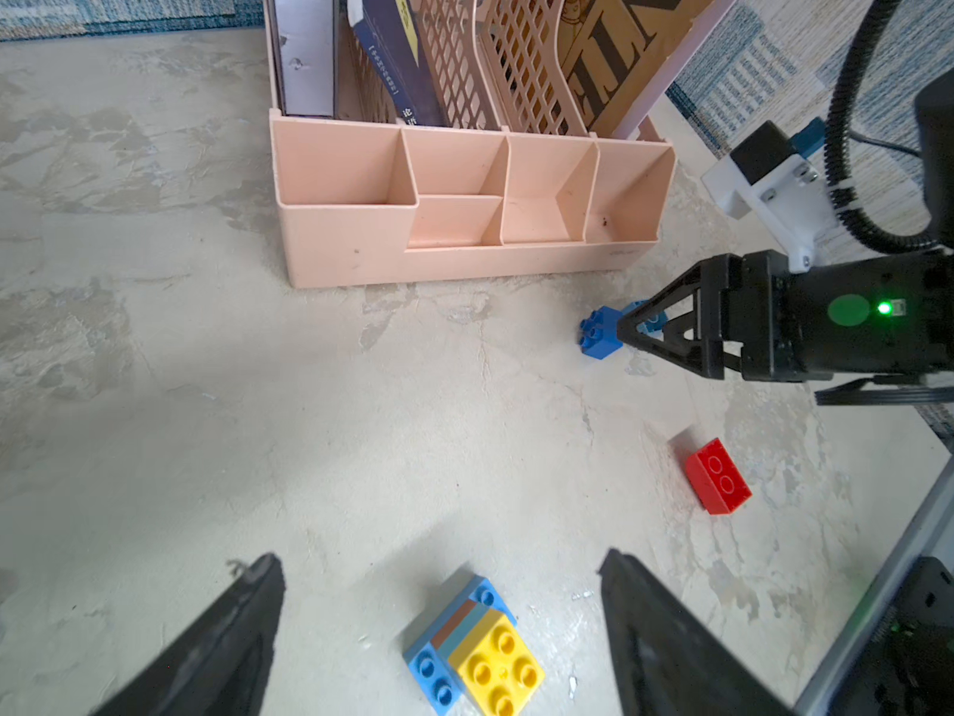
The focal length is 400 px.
Input: Which way and how far, horizontally and vertically, to line the fingers up with the pink desk organiser @ x=344, y=248?
Output: Left: 71 millimeters and up: 23 millimeters
Input: From the fingertips, how far forward (along the gripper axis) is the pink desk organiser @ x=344, y=248?
Output: Approximately 203 millimeters
